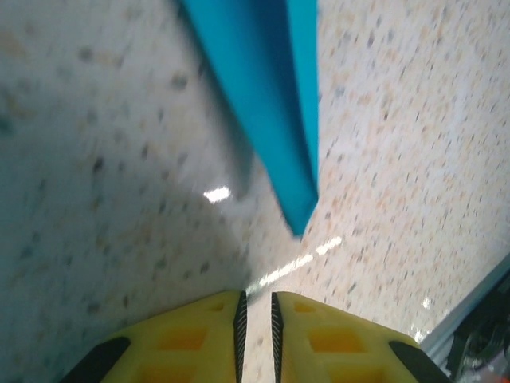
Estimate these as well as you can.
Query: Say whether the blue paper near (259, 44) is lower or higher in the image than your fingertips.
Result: Higher.
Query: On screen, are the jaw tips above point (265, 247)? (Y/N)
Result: N.
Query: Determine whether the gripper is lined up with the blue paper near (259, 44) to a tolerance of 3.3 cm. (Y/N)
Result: N.
